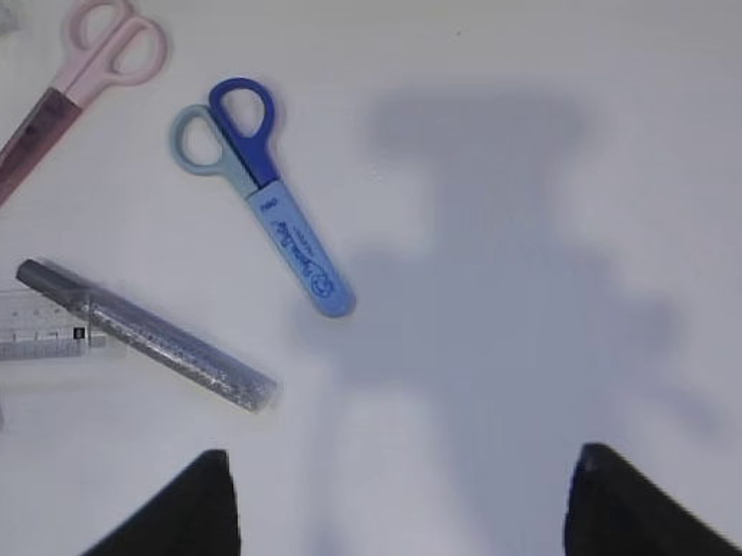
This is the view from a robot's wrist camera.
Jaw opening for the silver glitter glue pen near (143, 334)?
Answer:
1.8 centimeters
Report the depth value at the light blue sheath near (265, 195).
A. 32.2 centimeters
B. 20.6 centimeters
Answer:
A
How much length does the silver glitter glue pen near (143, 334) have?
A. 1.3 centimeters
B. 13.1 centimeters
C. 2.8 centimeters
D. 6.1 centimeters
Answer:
B
